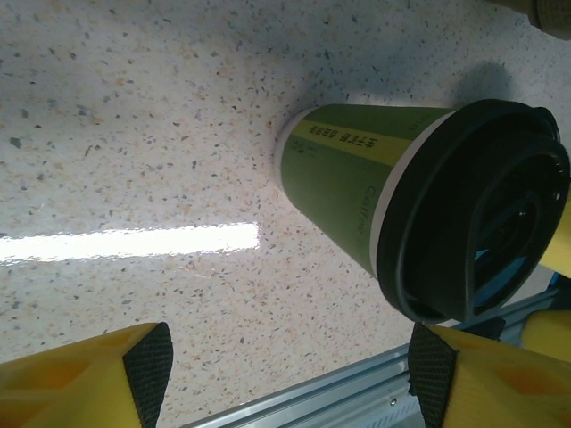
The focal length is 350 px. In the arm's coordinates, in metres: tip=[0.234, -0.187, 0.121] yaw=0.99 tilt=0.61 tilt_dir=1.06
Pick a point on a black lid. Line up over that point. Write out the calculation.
Black lid: at (476, 205)
Where the gripper would land: (167, 205)
Offset right in the image ≈ 0.059 m
Offset up in the image ≈ 0.029 m
Image right, in the arm's axes = (cos(yaw), sin(yaw)) = (cos(0.99), sin(0.99)) = (0.549, 0.836)
Image up, in the arm's axes = (-sin(yaw), cos(yaw)) = (-0.836, 0.549)
Move = offset right × image right + offset up × image up = 0.059 × (0.549, 0.836) + 0.029 × (-0.836, 0.549) = (0.008, 0.065) m
New position = tip + move = (0.234, -0.187) + (0.008, 0.065) = (0.242, -0.122) m
Length of the move = √(0.008² + 0.065²) = 0.065 m
Already lined up (within 0.02 m)? 0.065 ≥ 0.02, so no
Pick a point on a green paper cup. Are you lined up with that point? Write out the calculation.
Green paper cup: at (369, 171)
Where the gripper would land: (167, 205)
Offset right in the image ≈ 0.054 m
Offset up in the image ≈ 0.031 m
Image right, in the arm's axes = (cos(yaw), sin(yaw)) = (cos(0.99), sin(0.99)) = (0.549, 0.836)
Image up, in the arm's axes = (-sin(yaw), cos(yaw)) = (-0.836, 0.549)
Move = offset right × image right + offset up × image up = 0.054 × (0.549, 0.836) + 0.031 × (-0.836, 0.549) = (0.004, 0.062) m
New position = tip + move = (0.234, -0.187) + (0.004, 0.062) = (0.238, -0.125) m
Length of the move = √(0.004² + 0.062²) = 0.062 m
Lined up (within 0.02 m)? 0.062 ≥ 0.02, so no
